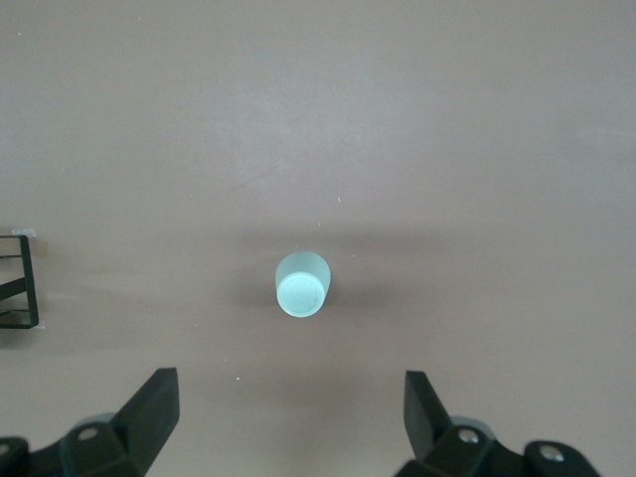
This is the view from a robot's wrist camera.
1. Tell me how far into the scene the point at x=56, y=221 sits, measured from the camera. (Unit: cm) Tell me briefly.
The distance between the lens and the point at x=56, y=221 is 51.9 cm.
2. Tell me how far into the scene the point at x=563, y=132 sits, measured from the camera. (Unit: cm) Tell me briefly.
The distance between the lens and the point at x=563, y=132 is 50.6 cm.
3. Tell me how far into the scene the point at x=415, y=212 sits, measured from the camera. (Unit: cm) Tell me briefly.
The distance between the lens and the point at x=415, y=212 is 52.2 cm.
4. Tell me how far into the scene the point at x=324, y=230 sits, measured from the camera. (Unit: cm) Tell me briefly.
The distance between the lens and the point at x=324, y=230 is 52.5 cm.
